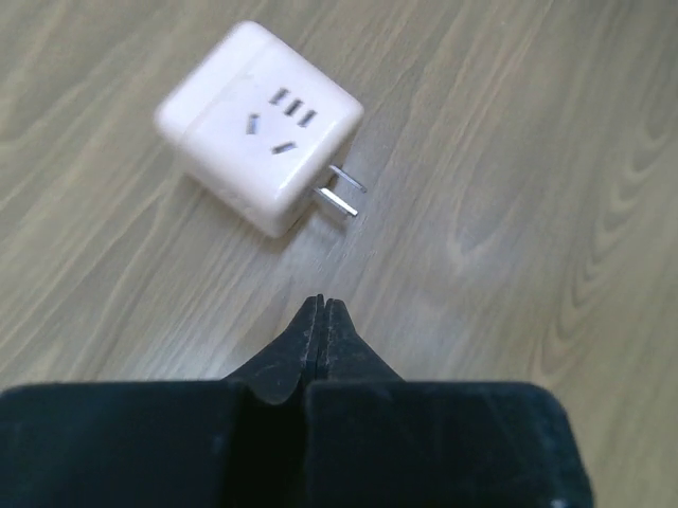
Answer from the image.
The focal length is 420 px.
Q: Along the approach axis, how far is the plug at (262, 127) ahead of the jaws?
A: Only counting the approach direction, the plug at (262, 127) is forward of the fingertip plane by 46 millimeters.
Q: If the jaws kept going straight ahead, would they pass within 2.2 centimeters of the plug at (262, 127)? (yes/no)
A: No.
